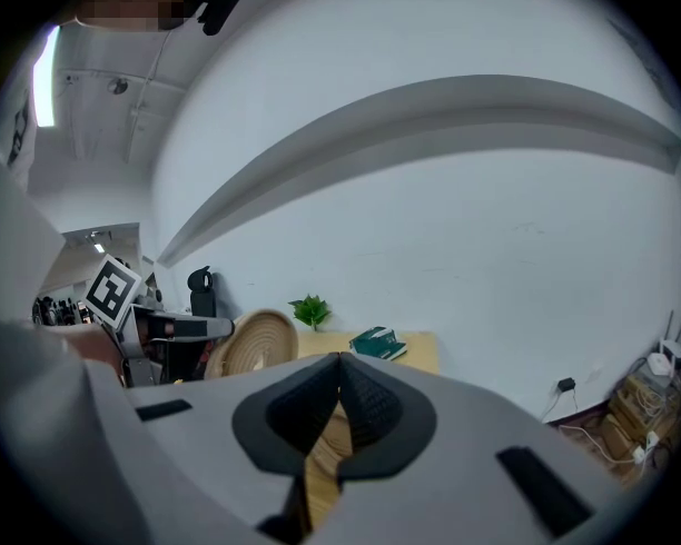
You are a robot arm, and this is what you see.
From where the picture was taken, the point at x=336, y=268 is about 66 centimetres away.
The point at x=364, y=266 is at a depth of 61 centimetres.
The distance from the camera to the point at x=283, y=229 is 74 centimetres.
Relative to the camera, the point at x=252, y=195 sits at a depth of 79 centimetres.
The camera is separated from the point at x=224, y=303 by 115 centimetres.
The point at x=283, y=229 lies at a distance from the point at x=336, y=268 of about 32 centimetres.
The depth of the point at x=363, y=352 is 44 centimetres.
